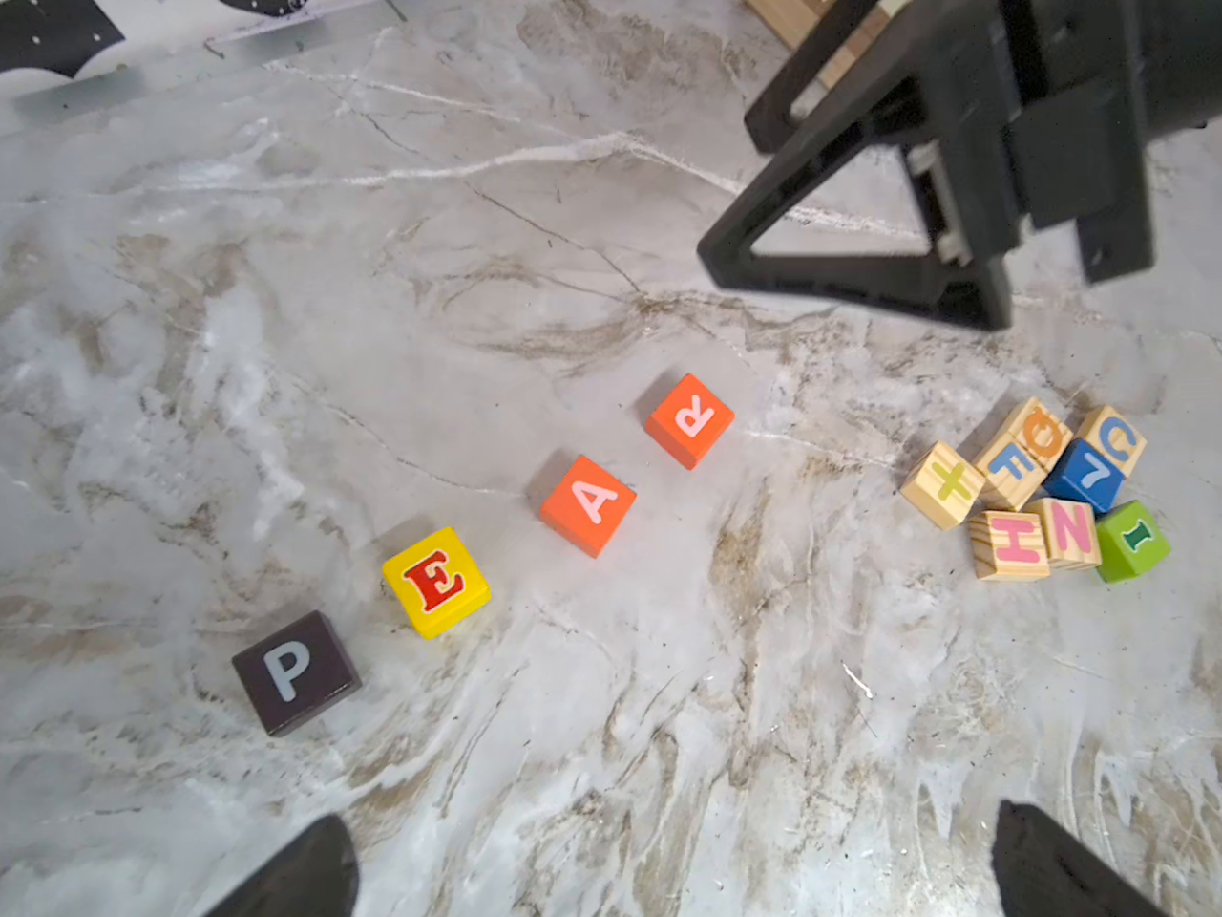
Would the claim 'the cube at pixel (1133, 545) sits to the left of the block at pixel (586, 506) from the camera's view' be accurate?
no
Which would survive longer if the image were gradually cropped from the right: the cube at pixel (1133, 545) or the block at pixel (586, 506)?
the block
